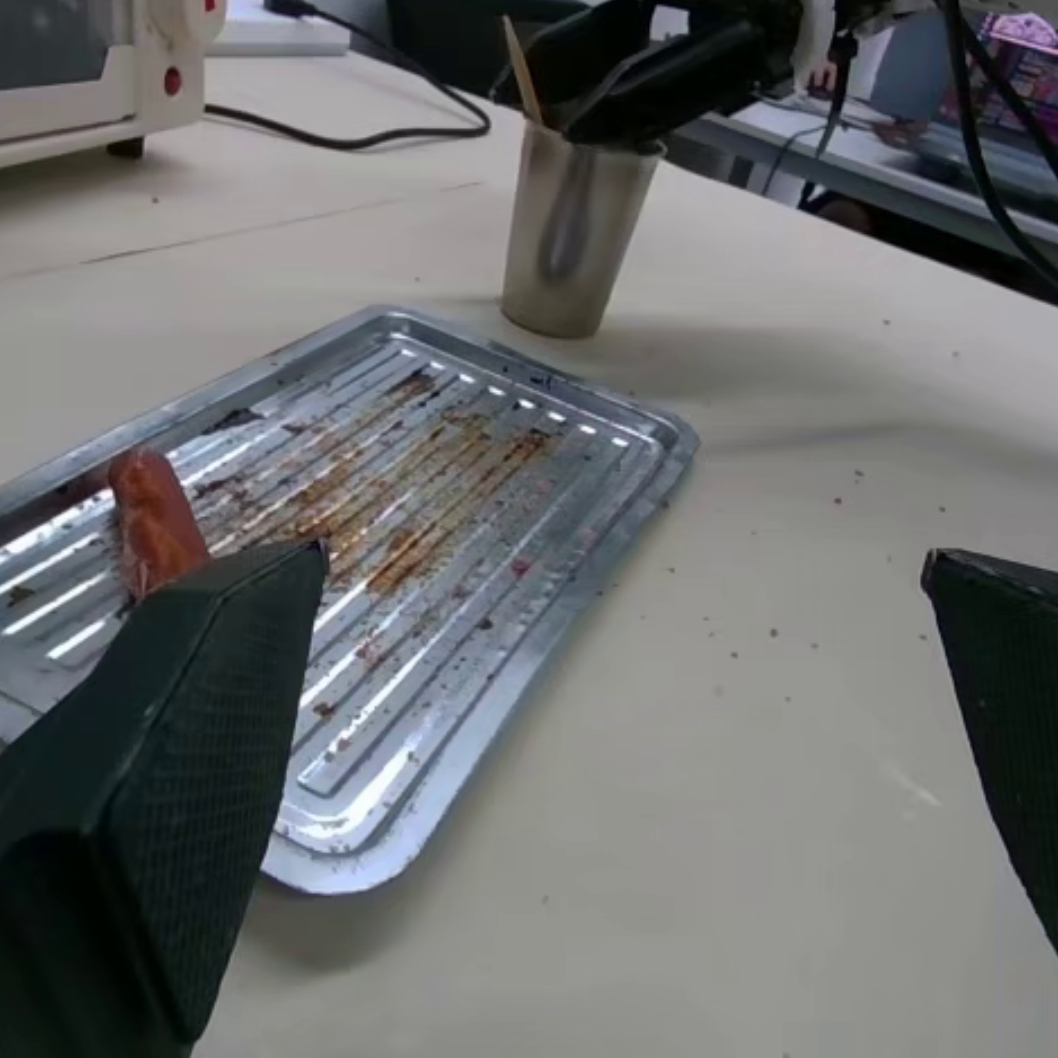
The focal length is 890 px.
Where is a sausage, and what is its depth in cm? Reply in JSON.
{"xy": [156, 517], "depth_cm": 21.7}
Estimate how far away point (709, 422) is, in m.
0.373
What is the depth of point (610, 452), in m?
0.322
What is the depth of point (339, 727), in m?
0.194
